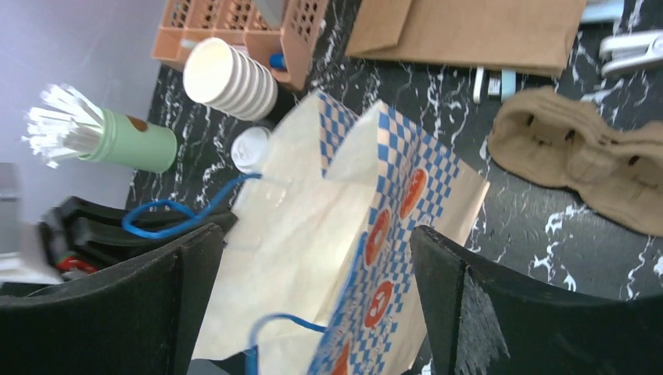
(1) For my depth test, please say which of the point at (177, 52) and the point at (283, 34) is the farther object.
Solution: the point at (177, 52)
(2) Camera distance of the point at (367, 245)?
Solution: 247 mm
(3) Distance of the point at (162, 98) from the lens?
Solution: 797 mm
